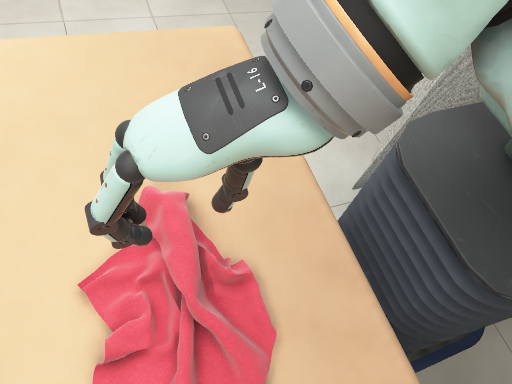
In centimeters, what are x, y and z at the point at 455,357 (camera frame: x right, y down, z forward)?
(60.5, 50.2, 120.7)

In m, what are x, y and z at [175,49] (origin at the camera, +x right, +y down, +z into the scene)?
(-0.106, -0.188, 0.526)

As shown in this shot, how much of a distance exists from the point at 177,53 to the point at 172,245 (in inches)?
11.34

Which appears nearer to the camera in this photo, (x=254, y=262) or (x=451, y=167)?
(x=254, y=262)

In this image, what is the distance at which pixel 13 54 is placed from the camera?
465 mm

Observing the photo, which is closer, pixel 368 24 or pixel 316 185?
pixel 368 24

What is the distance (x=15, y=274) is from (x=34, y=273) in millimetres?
15

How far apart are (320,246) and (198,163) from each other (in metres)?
0.277

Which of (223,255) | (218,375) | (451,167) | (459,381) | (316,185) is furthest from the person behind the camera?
(459,381)

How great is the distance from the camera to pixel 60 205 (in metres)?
0.380

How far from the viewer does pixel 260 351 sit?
0.340 m

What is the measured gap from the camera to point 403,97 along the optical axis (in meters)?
0.142

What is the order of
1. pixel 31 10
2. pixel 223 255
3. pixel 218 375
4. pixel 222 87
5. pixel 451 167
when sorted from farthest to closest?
1. pixel 31 10
2. pixel 451 167
3. pixel 223 255
4. pixel 218 375
5. pixel 222 87

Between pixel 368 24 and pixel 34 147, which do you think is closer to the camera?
pixel 368 24

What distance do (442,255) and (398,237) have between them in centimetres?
8.4

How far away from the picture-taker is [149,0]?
5.912ft

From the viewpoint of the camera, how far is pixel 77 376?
12.18 inches

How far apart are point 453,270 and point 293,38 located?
50.7cm

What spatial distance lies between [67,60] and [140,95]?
0.326ft

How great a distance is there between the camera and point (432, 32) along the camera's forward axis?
0.121 m

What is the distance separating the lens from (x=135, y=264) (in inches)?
14.24

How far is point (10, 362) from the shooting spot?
305mm

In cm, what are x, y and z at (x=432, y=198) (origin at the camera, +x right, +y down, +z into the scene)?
(24.3, 0.9, 54.9)
